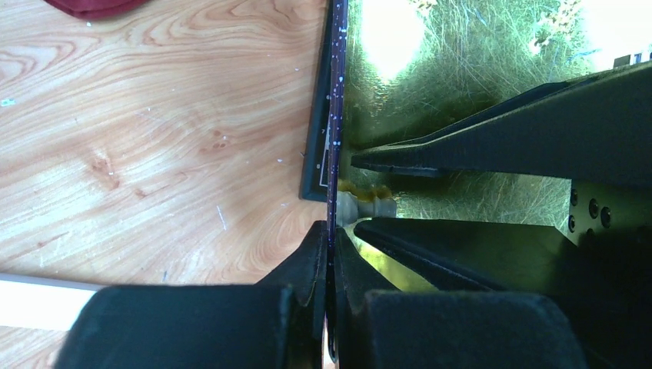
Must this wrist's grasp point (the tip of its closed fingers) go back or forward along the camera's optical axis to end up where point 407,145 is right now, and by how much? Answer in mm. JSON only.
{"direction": "back", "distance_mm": 32}

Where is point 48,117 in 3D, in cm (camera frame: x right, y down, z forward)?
(-21.5, -5.4, 24.9)

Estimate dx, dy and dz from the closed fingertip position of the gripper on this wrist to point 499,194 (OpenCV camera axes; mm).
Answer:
(78, -16, 3)

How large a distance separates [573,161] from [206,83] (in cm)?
28.2

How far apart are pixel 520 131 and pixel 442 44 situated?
7.6 centimetres

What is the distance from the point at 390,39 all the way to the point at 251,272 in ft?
0.744

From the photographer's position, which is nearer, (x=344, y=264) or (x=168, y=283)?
(x=344, y=264)

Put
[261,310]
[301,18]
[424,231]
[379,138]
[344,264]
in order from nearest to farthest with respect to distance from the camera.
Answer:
[261,310] < [344,264] < [424,231] < [379,138] < [301,18]

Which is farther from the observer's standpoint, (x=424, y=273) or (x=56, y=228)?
(x=56, y=228)

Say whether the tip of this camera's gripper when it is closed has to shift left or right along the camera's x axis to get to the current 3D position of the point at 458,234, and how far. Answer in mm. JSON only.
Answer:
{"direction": "right", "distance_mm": 45}

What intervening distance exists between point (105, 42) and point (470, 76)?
27.8cm

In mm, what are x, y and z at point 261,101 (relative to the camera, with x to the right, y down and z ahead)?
(-63, -77, 297)

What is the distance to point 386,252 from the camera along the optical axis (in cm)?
12.1

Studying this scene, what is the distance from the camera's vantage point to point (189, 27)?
281 mm

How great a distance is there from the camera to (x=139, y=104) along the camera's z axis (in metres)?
0.267

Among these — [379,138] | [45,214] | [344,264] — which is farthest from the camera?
[45,214]

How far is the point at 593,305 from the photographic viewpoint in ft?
0.232

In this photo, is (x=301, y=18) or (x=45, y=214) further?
(x=301, y=18)

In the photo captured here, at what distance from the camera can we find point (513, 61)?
0.440 ft

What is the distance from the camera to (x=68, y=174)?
251 mm

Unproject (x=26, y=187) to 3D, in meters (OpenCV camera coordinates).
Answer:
(-0.226, 0.000, 0.243)

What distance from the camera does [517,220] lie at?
157mm

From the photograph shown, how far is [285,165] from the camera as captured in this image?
0.990 feet

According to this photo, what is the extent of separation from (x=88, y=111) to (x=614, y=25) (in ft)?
1.073

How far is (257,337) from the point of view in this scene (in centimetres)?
3.1

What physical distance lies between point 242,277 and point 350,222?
181mm

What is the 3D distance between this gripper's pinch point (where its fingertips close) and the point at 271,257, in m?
0.162
